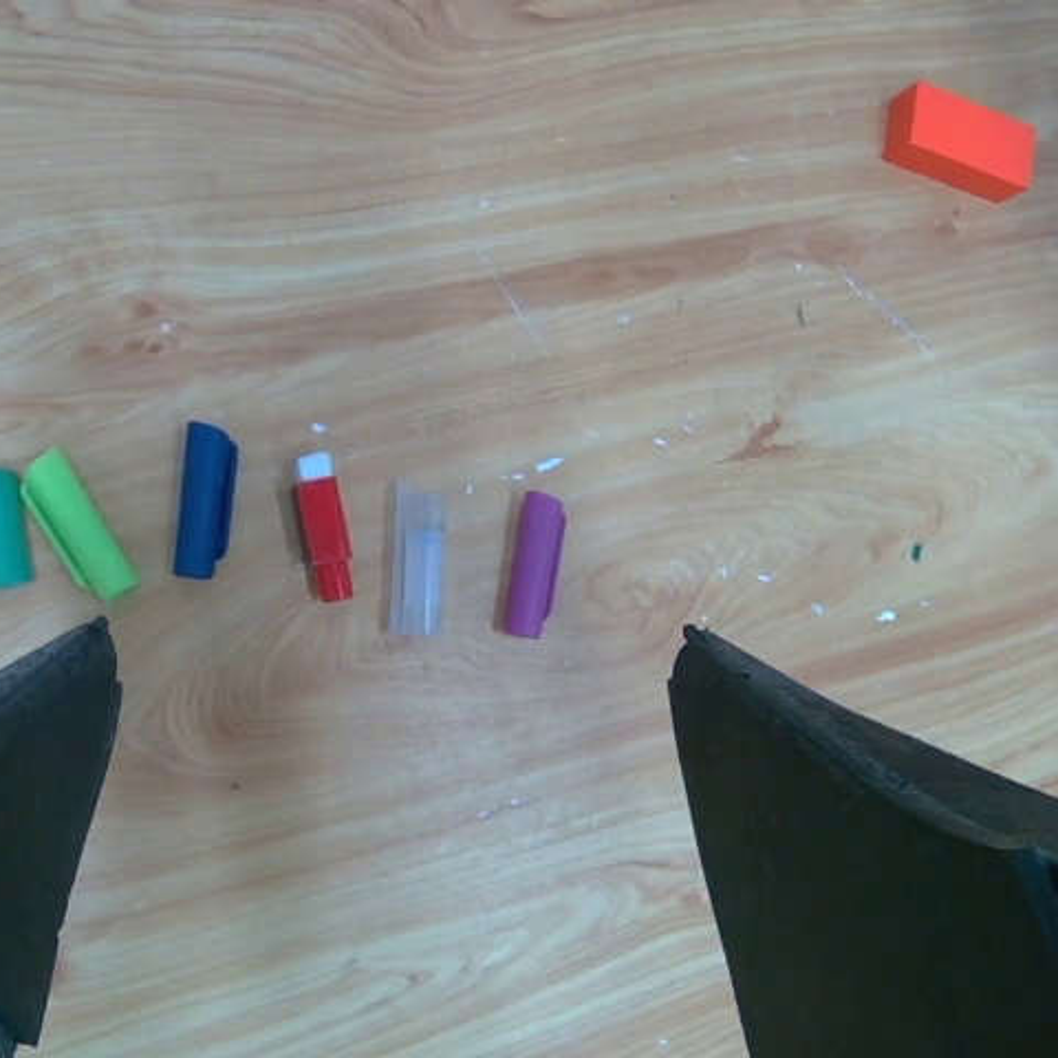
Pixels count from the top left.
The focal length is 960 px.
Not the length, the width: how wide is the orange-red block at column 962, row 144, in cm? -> 2.7 centimeters
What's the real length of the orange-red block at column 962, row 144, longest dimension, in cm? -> 5.5 centimeters
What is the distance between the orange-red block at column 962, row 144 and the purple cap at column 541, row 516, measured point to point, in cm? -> 20.5 centimeters
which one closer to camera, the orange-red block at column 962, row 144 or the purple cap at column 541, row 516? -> the purple cap
